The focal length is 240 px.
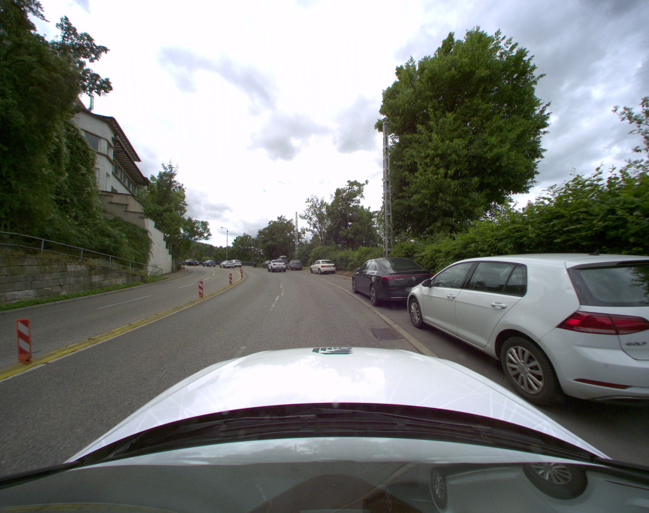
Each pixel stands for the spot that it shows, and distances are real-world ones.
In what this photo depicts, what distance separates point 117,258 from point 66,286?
266 inches

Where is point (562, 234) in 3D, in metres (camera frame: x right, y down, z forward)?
(3.82, -0.33, 3.97)

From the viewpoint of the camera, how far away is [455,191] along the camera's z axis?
12.0 meters

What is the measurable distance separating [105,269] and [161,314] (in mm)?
10553

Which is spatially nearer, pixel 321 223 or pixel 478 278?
pixel 478 278

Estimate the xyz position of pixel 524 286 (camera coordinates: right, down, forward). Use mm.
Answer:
(2079, 326, 2583)

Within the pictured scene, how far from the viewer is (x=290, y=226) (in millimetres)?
43307

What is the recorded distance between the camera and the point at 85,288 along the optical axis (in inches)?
482

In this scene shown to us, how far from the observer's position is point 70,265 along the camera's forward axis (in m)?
11.6

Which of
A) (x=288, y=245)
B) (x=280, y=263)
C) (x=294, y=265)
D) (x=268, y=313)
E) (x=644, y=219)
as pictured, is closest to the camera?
(x=644, y=219)

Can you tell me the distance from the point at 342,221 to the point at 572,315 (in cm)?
2791

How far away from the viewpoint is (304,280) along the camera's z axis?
17.8 meters

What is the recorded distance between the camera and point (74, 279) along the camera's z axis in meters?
11.8

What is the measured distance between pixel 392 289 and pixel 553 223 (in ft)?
11.8

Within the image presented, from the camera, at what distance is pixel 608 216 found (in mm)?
3395

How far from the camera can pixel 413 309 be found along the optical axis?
16.9 ft

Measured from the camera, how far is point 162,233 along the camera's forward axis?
25.4 metres

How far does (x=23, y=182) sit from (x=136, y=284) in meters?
7.56

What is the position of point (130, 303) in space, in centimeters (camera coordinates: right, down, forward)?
(-775, 186, 947)

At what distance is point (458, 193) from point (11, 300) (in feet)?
61.7

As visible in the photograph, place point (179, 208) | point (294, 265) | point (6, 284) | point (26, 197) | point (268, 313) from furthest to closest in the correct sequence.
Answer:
point (179, 208)
point (294, 265)
point (26, 197)
point (6, 284)
point (268, 313)

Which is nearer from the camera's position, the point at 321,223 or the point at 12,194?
the point at 12,194

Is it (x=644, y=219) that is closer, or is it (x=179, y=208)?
(x=644, y=219)
